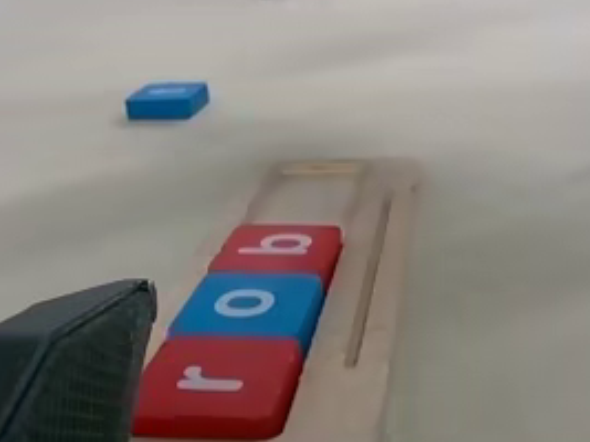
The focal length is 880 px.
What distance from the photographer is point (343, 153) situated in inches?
12.95

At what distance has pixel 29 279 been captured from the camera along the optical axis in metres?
0.25

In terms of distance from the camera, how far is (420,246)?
0.25 metres

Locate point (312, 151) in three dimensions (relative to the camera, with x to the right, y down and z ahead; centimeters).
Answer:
(0.8, -2.6, 33.2)

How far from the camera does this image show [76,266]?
0.843ft

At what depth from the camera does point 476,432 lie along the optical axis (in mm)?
169

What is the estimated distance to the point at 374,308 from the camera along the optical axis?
0.676 ft

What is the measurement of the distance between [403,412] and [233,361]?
3.7 cm

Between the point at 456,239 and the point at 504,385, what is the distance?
77 millimetres

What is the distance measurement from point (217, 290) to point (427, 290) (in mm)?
55

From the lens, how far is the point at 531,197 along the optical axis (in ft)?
0.91

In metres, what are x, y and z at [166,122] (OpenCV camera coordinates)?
(-0.054, -0.042, 0.389)

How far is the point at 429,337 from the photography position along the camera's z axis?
0.670 ft

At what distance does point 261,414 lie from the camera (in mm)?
165

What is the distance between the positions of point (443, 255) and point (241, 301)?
2.68 inches

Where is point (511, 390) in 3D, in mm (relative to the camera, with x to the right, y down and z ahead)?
(47, 36, 181)

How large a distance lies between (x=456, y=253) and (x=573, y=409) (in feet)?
0.26
